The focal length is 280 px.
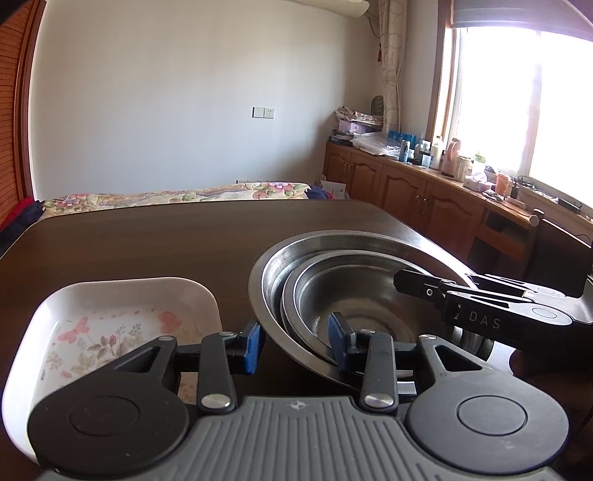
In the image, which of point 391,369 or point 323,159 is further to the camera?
point 323,159

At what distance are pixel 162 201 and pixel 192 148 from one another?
893 millimetres

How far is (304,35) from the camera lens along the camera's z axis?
167.8cm

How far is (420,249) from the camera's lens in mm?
224

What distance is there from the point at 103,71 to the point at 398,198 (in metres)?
2.236

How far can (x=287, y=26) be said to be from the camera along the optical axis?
1.595m

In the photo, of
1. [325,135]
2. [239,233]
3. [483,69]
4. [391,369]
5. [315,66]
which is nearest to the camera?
[391,369]

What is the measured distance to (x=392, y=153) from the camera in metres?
1.668

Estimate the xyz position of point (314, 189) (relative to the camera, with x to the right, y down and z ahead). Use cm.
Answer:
(7.5, -37.4, 147.7)

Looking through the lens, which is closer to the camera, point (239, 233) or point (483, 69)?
point (239, 233)

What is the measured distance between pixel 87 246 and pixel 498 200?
148.7 centimetres

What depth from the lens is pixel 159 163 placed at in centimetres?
177.8

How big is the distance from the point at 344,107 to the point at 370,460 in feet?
8.092

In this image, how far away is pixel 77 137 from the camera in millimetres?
1373

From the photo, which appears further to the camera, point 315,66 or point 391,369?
point 315,66

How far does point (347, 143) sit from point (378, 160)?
43.1 centimetres

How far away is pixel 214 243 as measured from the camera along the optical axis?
1.074ft

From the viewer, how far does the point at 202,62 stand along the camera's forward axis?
1.531 metres

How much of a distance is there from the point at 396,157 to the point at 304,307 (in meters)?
1.737

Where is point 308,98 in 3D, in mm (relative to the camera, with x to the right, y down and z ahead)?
(64, -1297, 1983)

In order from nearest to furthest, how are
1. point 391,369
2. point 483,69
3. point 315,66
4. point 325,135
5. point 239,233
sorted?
point 391,369 → point 239,233 → point 483,69 → point 315,66 → point 325,135

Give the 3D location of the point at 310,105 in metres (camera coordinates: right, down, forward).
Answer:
(0.082, -1.251, 2.019)

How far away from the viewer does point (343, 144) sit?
2.064 m
